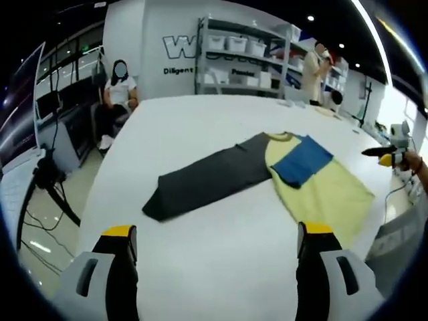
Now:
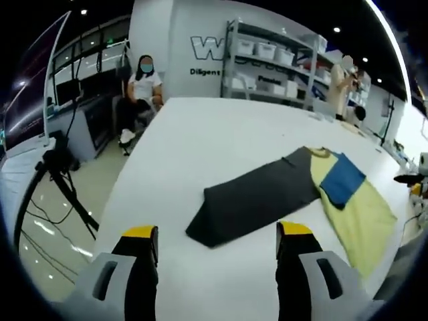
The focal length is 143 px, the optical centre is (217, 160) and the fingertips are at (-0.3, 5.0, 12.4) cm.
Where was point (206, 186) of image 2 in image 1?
[161, 174]
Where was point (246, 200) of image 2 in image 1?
[194, 183]
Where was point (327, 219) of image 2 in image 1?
[278, 197]
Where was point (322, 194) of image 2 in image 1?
[273, 174]
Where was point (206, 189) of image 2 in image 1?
[160, 176]
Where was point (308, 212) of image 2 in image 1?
[257, 192]
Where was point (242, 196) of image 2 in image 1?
[191, 179]
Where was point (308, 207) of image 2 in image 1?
[257, 187]
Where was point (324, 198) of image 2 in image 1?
[275, 178]
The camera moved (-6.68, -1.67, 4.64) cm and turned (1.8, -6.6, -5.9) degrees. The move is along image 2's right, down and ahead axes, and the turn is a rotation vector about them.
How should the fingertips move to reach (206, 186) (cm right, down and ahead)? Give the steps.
In image 1: (161, 174)
Lens distortion: too large to triangulate
Depth ≈ 25.3 cm
Right of the camera = (x - centre x) * depth / focal length = (206 - 217) * 25.3 / 143 = -1.9 cm
Down from the camera = (y - centre y) * depth / focal length = (186 - 160) * 25.3 / 143 = 4.6 cm
From the fingertips = (right, down, depth) - fingertips = (-1.9, 4.6, 25.3) - (-0.3, 5.0, 12.4) = (-1.6, -0.4, 12.9) cm
Between the fingers? no
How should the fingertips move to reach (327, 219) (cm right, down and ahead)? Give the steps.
In image 1: (278, 197)
Lens distortion: too large to triangulate
Depth ≈ 19.1 cm
Right of the camera ≈ 20.8 cm
Down from the camera ≈ 11.2 cm
From the fingertips = (right, down, depth) - fingertips = (20.8, 11.2, 19.1) - (-0.3, 5.0, 12.4) = (21.1, 6.2, 6.7) cm
Between the fingers? no
